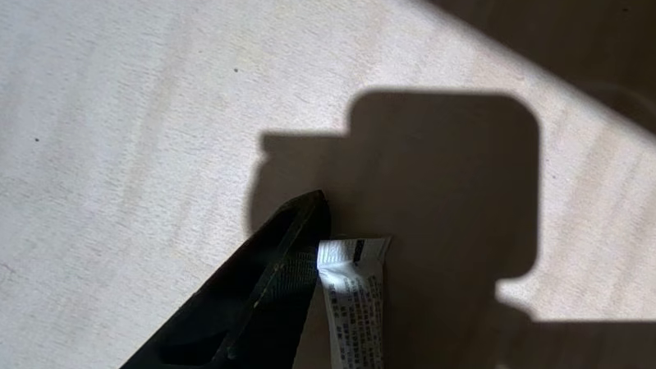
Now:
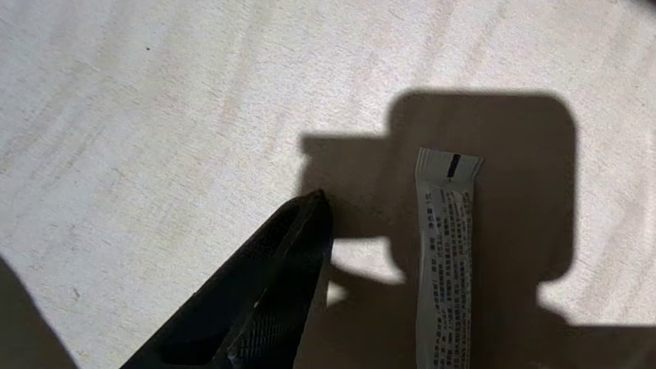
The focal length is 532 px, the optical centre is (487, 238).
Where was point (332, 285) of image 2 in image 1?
out of view
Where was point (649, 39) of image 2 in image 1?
[557, 114]
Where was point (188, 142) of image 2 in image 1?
[86, 234]
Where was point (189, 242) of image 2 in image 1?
[90, 336]
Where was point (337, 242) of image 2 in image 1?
hidden
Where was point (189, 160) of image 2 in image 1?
[87, 252]
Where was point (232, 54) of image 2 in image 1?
[131, 143]
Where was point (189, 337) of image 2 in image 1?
on the gripper
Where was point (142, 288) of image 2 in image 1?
out of view
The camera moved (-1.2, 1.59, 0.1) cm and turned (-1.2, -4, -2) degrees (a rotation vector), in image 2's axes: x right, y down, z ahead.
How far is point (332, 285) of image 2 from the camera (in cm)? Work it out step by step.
Match in image 1: out of view, so can't triangulate
Depth ≈ 13.2 cm
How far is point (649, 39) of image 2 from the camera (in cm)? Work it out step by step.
Match in image 1: (557, 114)
Lens distortion: small
With the camera's turn undone = (557, 114) rotated by (1.2, 4, 2) degrees = (600, 104)
Disparity in y = 104 - 39 = 65 px
Pixels from centre = 104 - 238 = -134 px
Depth = (focal length * move down - pixels from centre * move ahead) / disparity = (532 * 1.59 - (-134) * 0.1) / 65 = (845.88 - (-13.4)) / 65 = 859.28 / 65 = 13.2 cm
